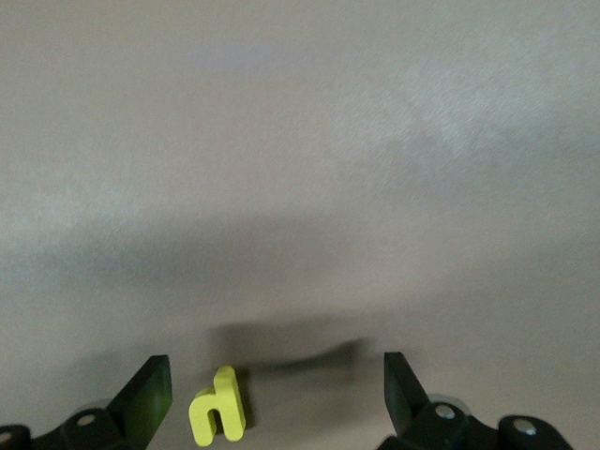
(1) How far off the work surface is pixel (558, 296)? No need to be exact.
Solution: About 0.00 meters.
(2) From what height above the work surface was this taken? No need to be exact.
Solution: About 0.17 meters.
